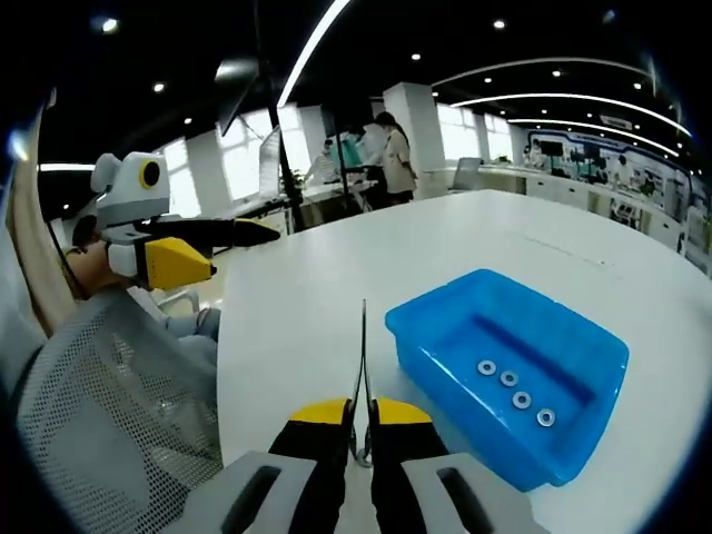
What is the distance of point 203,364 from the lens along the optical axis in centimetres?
20.9

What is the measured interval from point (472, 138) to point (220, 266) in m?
5.978

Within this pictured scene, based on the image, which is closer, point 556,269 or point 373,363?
point 373,363

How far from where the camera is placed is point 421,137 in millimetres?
3182

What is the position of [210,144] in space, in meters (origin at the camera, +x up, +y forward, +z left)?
(2.423, 2.925, 2.561)

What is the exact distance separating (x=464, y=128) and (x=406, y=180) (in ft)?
13.119

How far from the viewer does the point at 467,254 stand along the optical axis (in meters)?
0.367

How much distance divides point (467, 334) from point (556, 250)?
12.35 inches

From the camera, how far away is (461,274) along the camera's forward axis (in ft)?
1.028

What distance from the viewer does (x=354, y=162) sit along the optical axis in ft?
5.286

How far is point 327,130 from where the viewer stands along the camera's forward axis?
5.606ft

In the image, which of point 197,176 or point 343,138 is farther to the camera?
point 197,176

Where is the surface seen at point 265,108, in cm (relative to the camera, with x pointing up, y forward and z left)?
(311.8, 305.8, 166.0)

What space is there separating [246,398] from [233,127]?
4.494 meters

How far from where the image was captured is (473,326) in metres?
0.212

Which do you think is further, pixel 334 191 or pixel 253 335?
pixel 334 191

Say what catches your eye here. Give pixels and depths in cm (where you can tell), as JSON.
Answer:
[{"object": "blue container", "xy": [441, 322], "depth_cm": 20.1}, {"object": "tweezers", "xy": [363, 355]}, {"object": "white worktop", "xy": [302, 300], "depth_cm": 32.3}]

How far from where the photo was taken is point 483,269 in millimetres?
206
